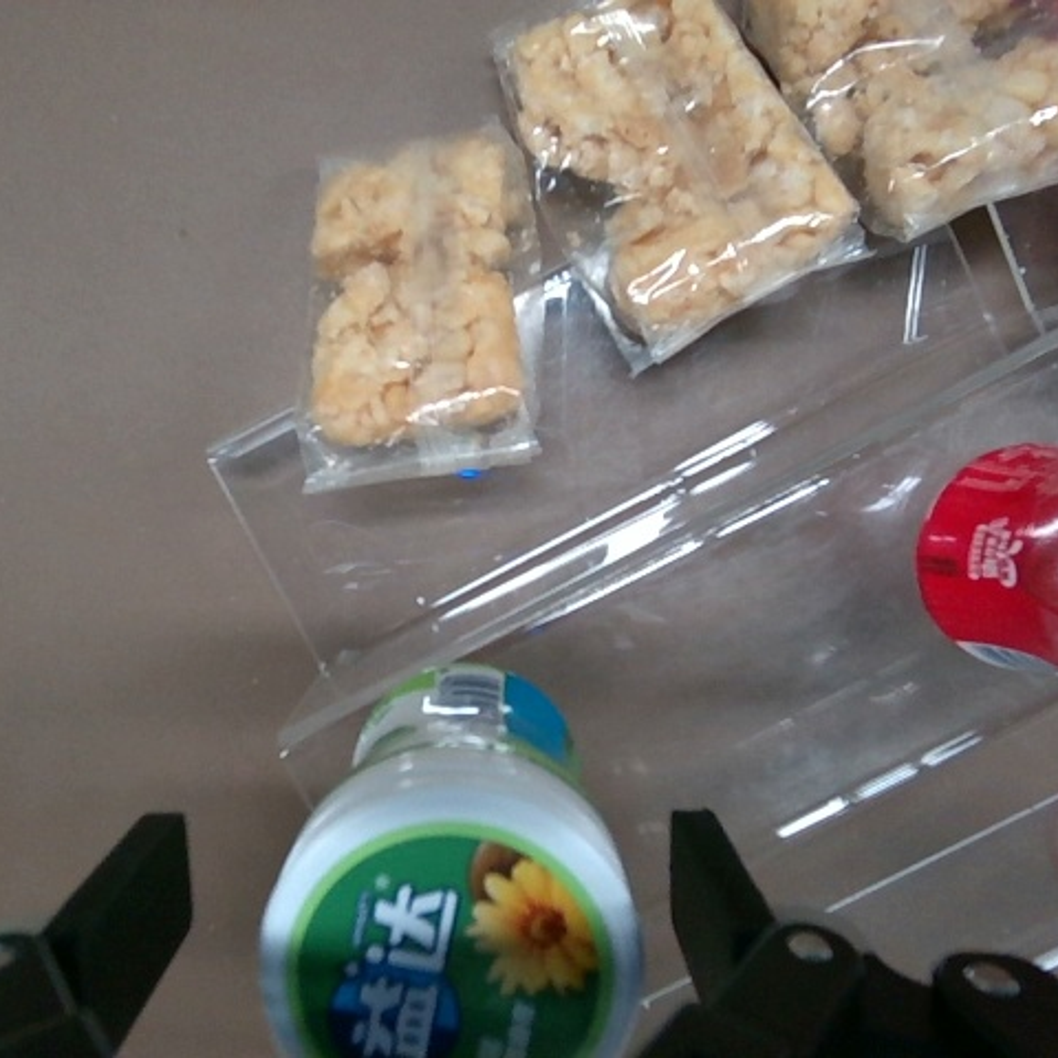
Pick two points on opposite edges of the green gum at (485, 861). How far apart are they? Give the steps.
Real span ≈ 4.8 cm
Edge pixels: (285, 861), (620, 861)
Span in pixels = 620 - 285 = 335 px
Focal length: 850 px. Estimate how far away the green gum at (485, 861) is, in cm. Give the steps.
Distance from the camera = focal length * real span / span in pixels = 850 * 4.8 / 335 = 12.2 cm
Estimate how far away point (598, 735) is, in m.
0.289
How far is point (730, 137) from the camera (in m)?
0.234
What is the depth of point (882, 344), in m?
0.280
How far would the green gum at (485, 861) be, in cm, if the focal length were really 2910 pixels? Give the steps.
Distance from the camera = focal length * real span / span in pixels = 2910 * 4.8 / 335 = 41.7 cm
